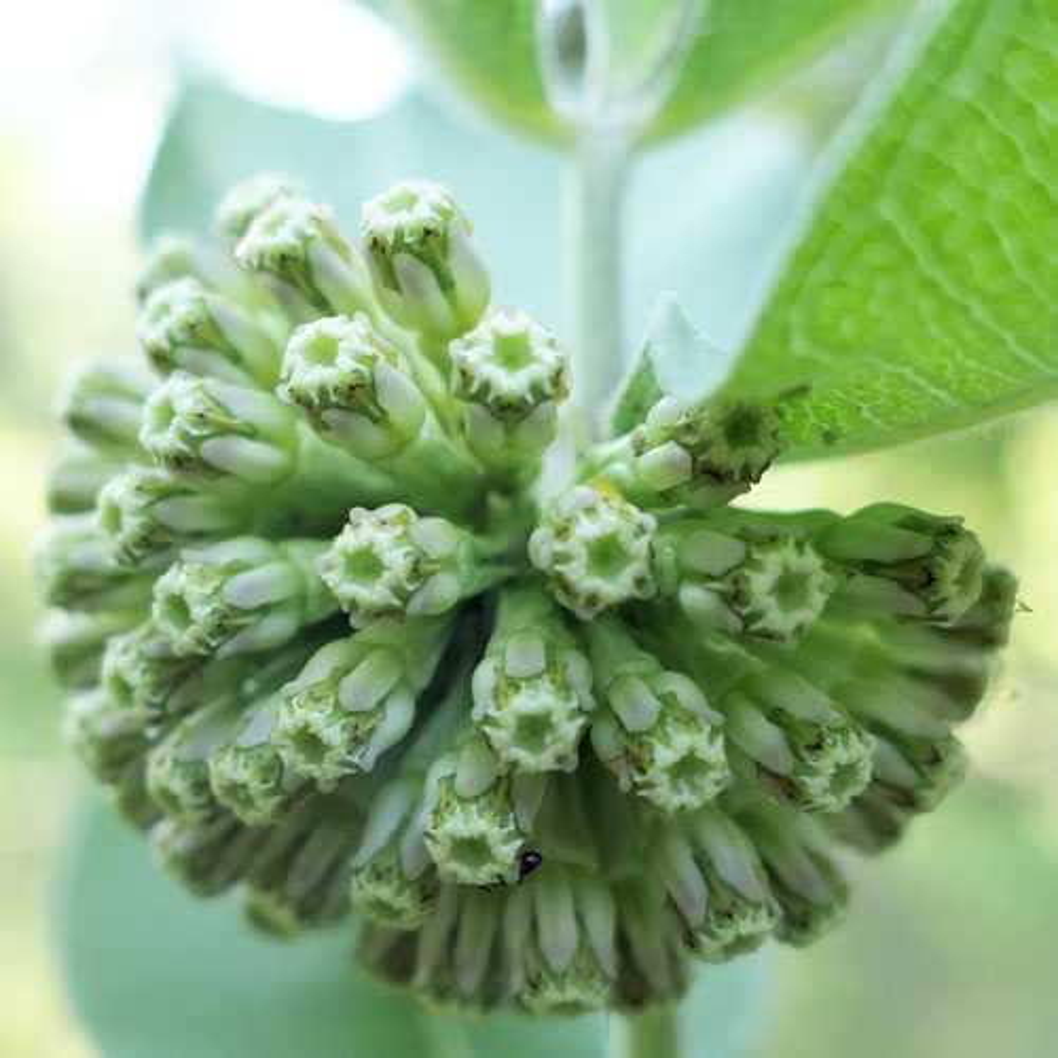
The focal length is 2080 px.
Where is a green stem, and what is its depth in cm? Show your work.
Position in the image: (597, 271)
Endpoints: (589, 441), (597, 128)
Size in the image = √((597 - 589)² + (441 - 128)²) = 313 px
Real size ≈ 1.7 cm
Depth = focal length × real size / size in the image = 2080 × 1.7 / 313 = 11.3 cm
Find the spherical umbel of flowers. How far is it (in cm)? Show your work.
Position in the image: (479, 625)
Endpoints: (64, 413), (902, 828)
Size in the image = √((902 - 64)² + (828 - 413)²) = 935 px
Real size ≈ 4.1 cm
Depth = focal length × real size / size in the image = 2080 × 4.1 / 935 = 9.1 cm
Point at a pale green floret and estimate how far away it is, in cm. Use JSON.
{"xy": [654, 724], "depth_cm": 8.5}
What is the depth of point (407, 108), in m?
0.139
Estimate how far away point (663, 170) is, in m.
0.139
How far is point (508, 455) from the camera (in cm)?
8.9
